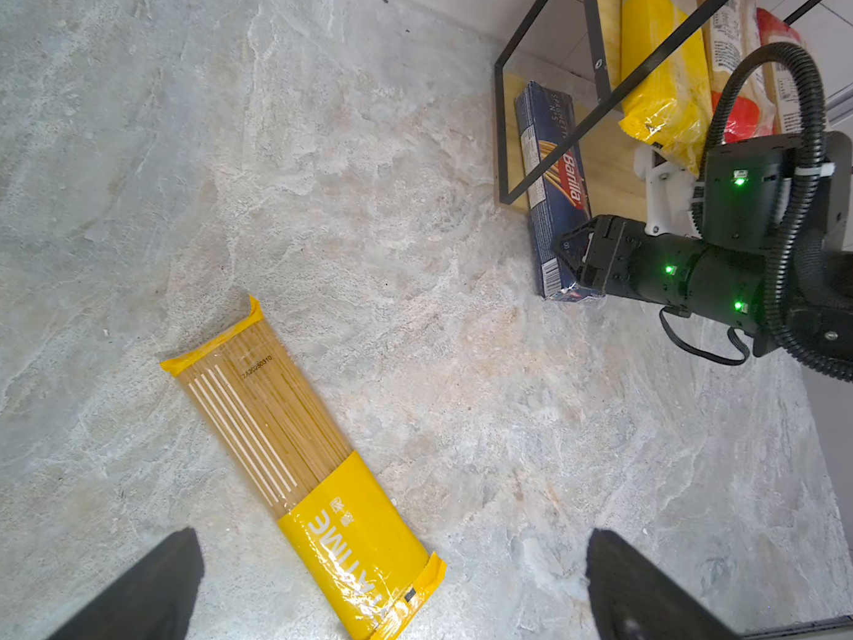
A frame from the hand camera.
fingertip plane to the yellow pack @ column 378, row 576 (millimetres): 137
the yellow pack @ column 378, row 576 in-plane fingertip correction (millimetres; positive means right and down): (-15, 234)
